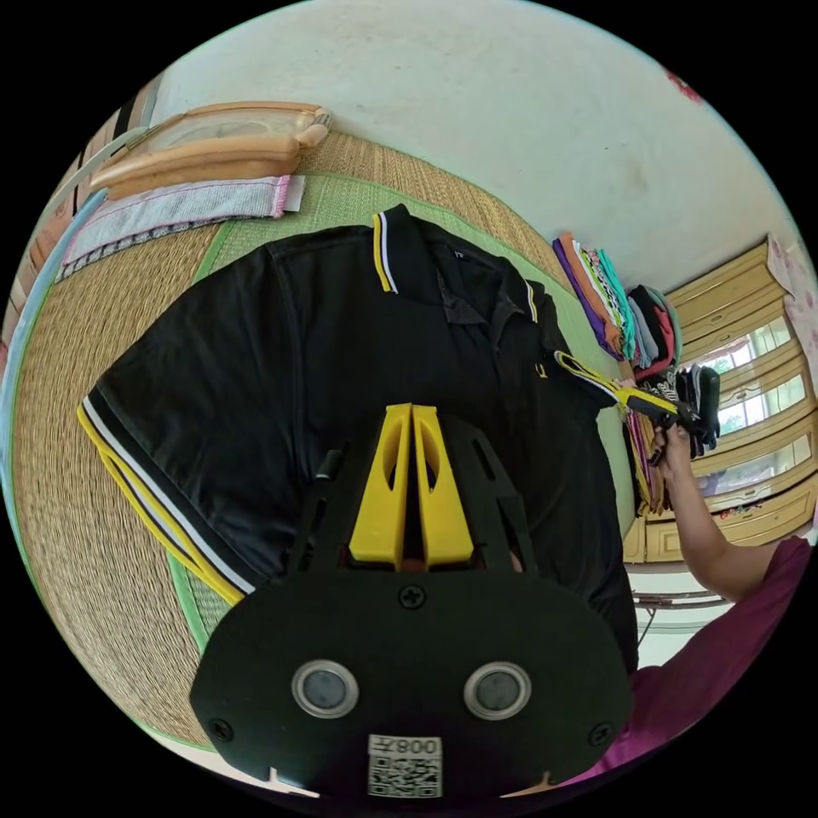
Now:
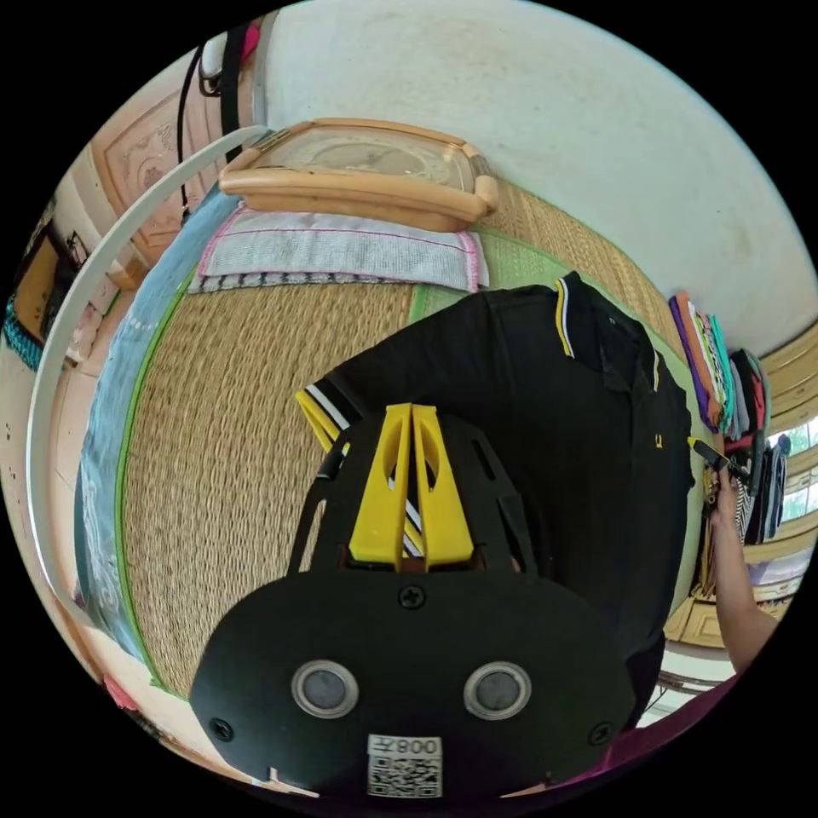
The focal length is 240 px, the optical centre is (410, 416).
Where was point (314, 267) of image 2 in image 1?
[137, 229]
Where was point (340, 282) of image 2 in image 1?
[157, 237]
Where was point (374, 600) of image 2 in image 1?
on the gripper
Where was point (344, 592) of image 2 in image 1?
on the gripper
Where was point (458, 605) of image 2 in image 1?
on the gripper
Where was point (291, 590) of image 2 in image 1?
on the gripper
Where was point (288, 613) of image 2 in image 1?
on the gripper
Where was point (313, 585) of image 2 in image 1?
on the gripper
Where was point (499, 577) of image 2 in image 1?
on the gripper
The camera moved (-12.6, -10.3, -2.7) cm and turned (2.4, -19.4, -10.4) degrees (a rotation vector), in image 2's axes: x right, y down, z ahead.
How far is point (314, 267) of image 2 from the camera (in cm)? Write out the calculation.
Same point in image 1: (137, 229)
Lens distortion: too large to triangulate
Estimated depth: about 24.5 cm
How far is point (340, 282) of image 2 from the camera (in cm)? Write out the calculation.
Same point in image 1: (157, 237)
Lens distortion: too large to triangulate
Estimated depth: about 26.6 cm
